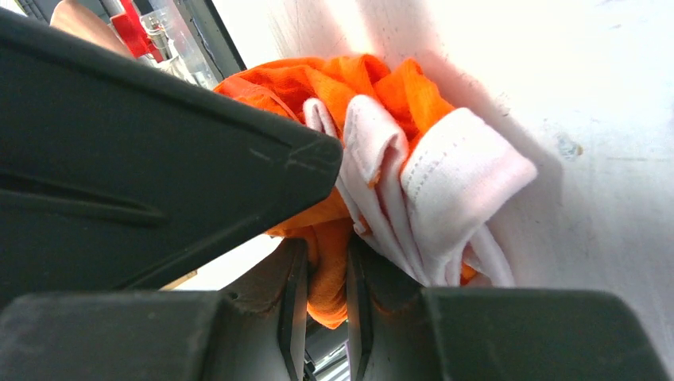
1. Point (x=211, y=162) — depth? A rough figure will do.
62 mm
2. Tell me the distance between the camera and point (x=390, y=290). A rough figure will do.
78 mm
3. Depth check: which is nearer the camera, point (x=397, y=132) or point (x=375, y=240)?
Point (x=397, y=132)
4. Find the depth of point (x=346, y=189). A rough figure will do.
95 mm
5. If I'm looking through this camera, how far away is point (x=138, y=175)? A rough figure will do.
58 mm
6. How far away does point (x=381, y=262) sit from the point where this was shot? A rough figure will do.
99 mm
